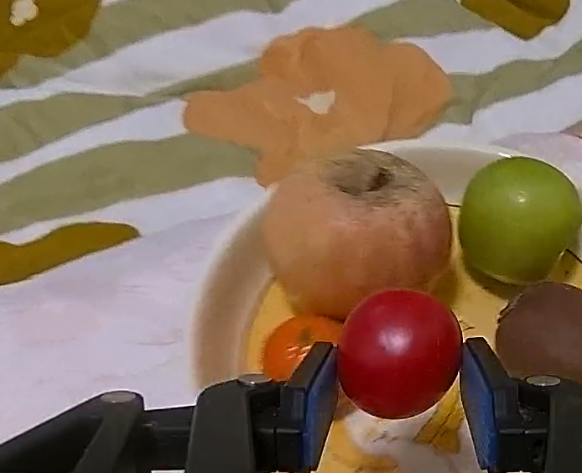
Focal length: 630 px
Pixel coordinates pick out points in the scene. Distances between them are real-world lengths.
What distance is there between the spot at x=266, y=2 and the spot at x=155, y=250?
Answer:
52 cm
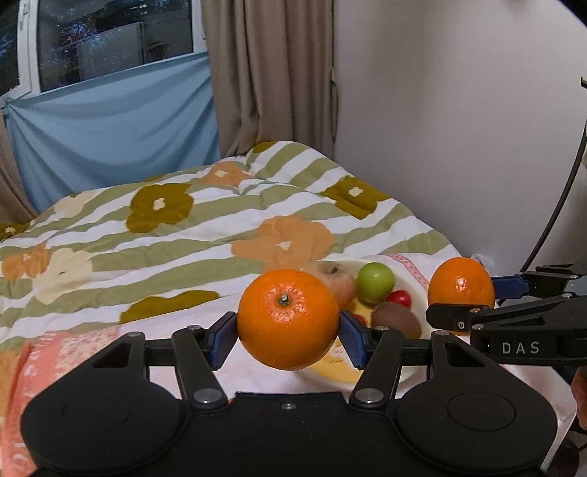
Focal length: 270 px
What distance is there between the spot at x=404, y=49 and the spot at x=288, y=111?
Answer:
63 cm
